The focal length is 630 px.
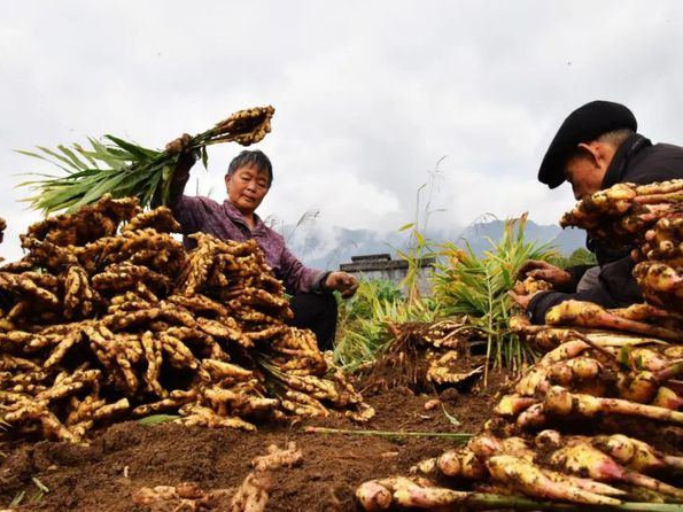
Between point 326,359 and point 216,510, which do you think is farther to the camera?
point 326,359

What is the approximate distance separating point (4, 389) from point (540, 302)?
84.1 inches

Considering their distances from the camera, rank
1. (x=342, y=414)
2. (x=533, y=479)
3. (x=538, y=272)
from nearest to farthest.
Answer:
(x=533, y=479)
(x=342, y=414)
(x=538, y=272)

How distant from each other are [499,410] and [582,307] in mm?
347

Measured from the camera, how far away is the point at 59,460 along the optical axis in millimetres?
1852

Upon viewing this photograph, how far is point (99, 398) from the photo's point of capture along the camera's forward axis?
2236mm

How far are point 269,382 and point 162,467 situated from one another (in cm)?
85

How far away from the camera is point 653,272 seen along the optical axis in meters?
1.36

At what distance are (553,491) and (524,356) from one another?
2.79 m

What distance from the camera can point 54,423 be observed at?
199 cm

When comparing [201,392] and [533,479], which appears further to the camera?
[201,392]

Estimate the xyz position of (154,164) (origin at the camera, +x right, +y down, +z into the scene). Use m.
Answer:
(-0.94, -0.46, 3.14)

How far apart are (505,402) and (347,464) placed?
59cm

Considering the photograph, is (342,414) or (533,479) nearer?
(533,479)

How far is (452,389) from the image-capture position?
3.54 m

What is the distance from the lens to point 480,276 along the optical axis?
4.37m

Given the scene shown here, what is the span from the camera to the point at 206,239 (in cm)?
272

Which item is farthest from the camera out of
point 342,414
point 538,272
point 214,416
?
point 538,272

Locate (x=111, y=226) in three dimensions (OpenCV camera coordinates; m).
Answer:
(-0.95, -0.12, 2.60)

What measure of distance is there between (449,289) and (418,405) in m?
1.40

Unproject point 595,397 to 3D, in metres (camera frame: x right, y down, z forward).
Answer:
(0.51, 0.29, 1.27)

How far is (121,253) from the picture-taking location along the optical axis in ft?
8.19

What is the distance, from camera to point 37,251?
7.62ft
